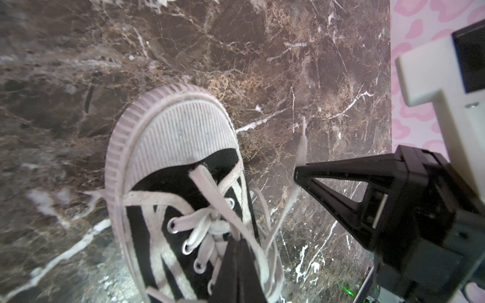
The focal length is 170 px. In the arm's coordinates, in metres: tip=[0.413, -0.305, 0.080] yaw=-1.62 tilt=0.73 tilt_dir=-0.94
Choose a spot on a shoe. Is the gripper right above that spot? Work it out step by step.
Shoe: at (177, 193)
Spot straight below the gripper: (213, 231)
Offset right in the picture ≈ -0.020 m
Offset up in the picture ≈ 0.025 m
Picture right, in the arm's axes = (cos(yaw), sin(yaw)) = (cos(-1.62), sin(-1.62)) = (-0.049, -0.999)
Picture up, in the arm's axes = (-sin(yaw), cos(yaw)) = (0.999, -0.049)
Move = offset right × picture right + offset up × picture up = -0.020 × (-0.049, -0.999) + 0.025 × (0.999, -0.049) = (0.026, 0.019) m
Goal = tip + move = (0.413, -0.305) + (0.026, 0.019) = (0.439, -0.286) m
Distance to move = √(0.026² + 0.019²) = 0.032 m
Lined up (within 0.02 m)? 0.032 ≥ 0.02, so no
